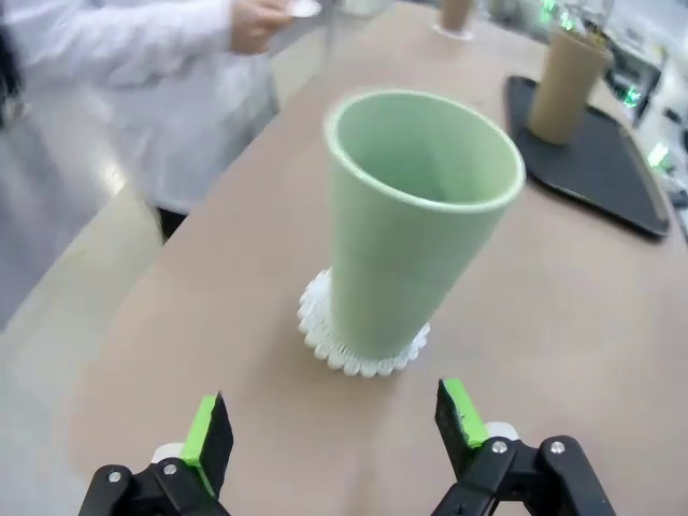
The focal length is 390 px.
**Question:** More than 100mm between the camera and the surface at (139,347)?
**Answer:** yes

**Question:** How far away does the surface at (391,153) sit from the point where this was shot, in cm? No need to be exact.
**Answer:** roughly 19cm

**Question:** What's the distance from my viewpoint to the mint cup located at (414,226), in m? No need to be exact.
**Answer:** roughly 0.14m

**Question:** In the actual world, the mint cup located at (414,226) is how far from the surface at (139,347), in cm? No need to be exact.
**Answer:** roughly 20cm

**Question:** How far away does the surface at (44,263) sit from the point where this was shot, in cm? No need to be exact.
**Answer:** roughly 132cm

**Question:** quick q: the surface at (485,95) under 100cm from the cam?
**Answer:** yes

